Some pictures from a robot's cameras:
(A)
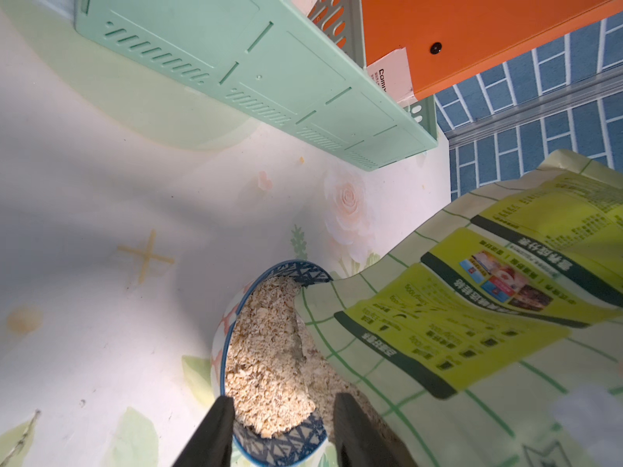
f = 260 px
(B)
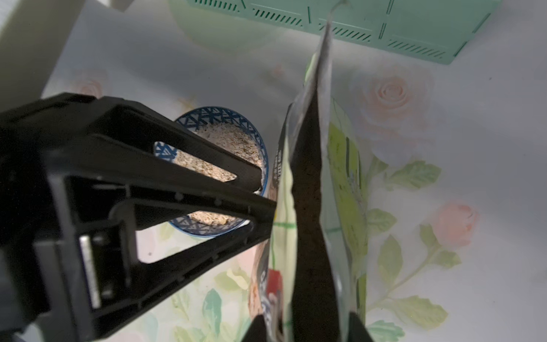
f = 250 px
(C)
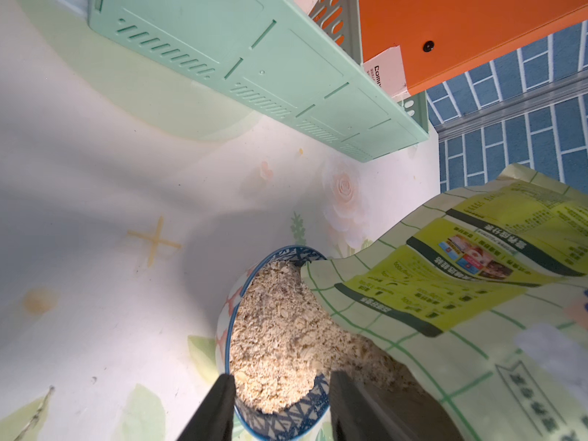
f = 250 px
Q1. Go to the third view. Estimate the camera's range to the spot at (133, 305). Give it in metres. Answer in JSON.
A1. {"value_m": 0.145}

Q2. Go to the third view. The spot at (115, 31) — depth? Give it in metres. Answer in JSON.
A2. {"value_m": 0.148}

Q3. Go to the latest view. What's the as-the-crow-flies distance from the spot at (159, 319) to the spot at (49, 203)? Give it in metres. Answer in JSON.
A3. {"value_m": 0.086}

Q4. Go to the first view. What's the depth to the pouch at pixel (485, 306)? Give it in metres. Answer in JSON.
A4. {"value_m": 0.128}

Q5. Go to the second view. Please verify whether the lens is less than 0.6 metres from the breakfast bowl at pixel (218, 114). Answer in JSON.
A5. {"value": true}

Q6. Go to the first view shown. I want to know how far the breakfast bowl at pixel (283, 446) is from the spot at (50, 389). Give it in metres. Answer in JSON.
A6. {"value_m": 0.135}

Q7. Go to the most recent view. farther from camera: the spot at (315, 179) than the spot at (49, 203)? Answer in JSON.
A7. {"value": true}

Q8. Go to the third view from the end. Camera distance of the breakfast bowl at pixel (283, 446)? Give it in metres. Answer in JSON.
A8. {"value_m": 0.164}

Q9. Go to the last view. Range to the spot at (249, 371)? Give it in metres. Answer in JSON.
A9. {"value_m": 0.156}

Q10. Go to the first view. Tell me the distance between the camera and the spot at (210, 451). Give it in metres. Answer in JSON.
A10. {"value_m": 0.056}

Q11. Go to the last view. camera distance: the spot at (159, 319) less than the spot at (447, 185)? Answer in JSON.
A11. {"value": true}

